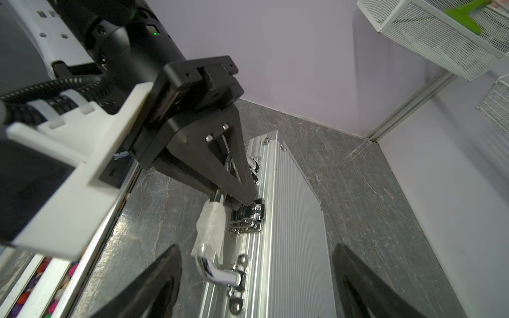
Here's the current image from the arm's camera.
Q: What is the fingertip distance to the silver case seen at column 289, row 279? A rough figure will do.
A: approx. 79 millimetres
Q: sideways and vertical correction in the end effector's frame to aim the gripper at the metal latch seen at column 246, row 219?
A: 8 millimetres to the left, then 29 millimetres down
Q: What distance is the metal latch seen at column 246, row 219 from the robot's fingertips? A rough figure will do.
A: approx. 62 millimetres
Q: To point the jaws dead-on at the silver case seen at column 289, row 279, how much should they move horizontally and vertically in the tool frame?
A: 28 millimetres to the right, then 68 millimetres down
